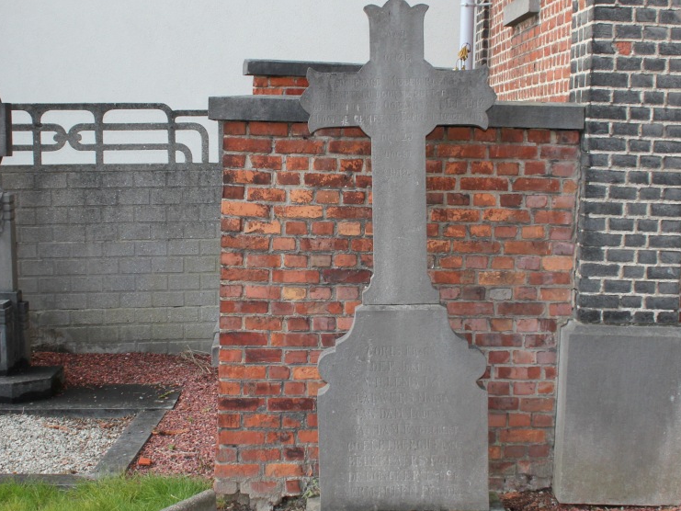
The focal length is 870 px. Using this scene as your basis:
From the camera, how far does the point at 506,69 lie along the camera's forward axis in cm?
684

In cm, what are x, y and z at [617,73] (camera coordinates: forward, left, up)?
(425, -135, 89)

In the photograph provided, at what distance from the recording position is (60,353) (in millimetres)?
8242

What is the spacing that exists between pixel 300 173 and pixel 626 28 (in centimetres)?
172

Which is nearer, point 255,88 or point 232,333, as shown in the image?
point 232,333

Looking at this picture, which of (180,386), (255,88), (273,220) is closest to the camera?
(273,220)

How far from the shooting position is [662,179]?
4.27m

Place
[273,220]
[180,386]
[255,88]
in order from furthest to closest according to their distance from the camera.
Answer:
[180,386]
[255,88]
[273,220]

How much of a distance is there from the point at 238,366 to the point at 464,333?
1.15 metres

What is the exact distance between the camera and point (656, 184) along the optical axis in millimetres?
4271

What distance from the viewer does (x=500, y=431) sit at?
449 centimetres

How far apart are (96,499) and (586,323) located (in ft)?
8.52

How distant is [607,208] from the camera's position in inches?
169

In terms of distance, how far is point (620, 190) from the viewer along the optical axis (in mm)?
4284

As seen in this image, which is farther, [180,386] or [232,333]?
[180,386]

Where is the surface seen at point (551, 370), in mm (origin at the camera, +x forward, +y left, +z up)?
(4476, -1087, -593)

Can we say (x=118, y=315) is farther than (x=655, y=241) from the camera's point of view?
Yes

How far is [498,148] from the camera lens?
4.34 meters

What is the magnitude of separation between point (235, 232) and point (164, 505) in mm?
1371

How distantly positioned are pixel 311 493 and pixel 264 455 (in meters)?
0.30

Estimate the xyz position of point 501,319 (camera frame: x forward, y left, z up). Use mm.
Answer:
(4431, -818, -325)

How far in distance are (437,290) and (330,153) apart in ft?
2.81

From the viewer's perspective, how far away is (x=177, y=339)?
27.3 ft
